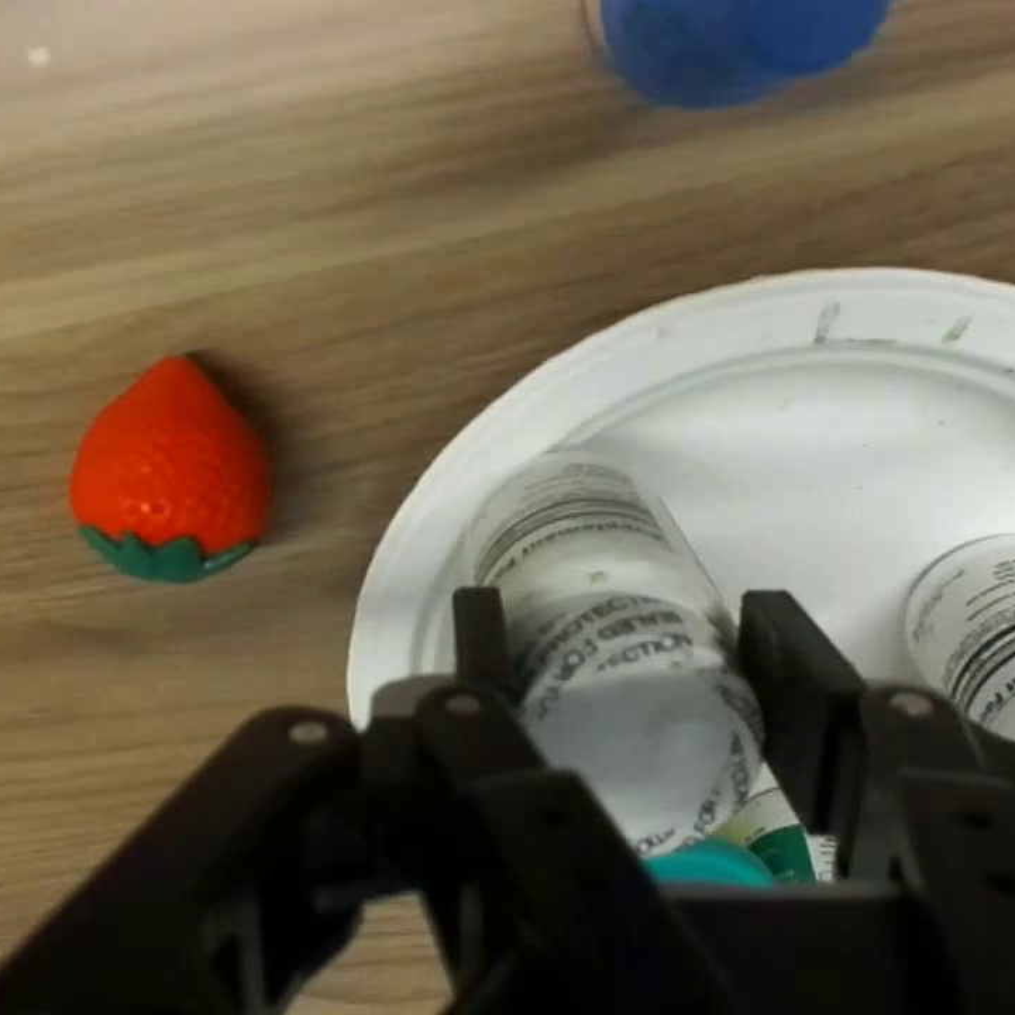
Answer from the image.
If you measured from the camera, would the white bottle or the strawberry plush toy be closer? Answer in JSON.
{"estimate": "white bottle"}
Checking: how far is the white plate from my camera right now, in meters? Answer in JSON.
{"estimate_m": 0.205}
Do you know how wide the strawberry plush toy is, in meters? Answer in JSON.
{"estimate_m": 0.043}
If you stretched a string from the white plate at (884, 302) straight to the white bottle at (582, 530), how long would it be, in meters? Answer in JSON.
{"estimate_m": 0.080}
